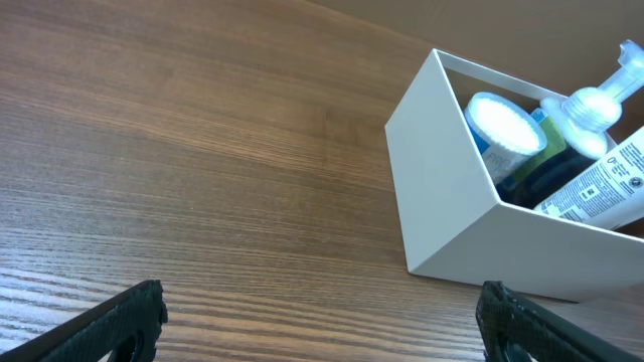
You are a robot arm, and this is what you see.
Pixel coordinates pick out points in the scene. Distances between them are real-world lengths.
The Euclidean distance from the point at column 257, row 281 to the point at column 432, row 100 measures 20.6 cm.
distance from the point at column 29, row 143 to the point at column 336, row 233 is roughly 23.3 cm
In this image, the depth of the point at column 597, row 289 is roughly 28.0 cm.
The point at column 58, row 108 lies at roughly 25.5 cm from the camera.
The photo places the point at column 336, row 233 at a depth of 26.6 cm.
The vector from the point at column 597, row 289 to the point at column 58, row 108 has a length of 47.2 cm.
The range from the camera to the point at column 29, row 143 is 22.9 cm.
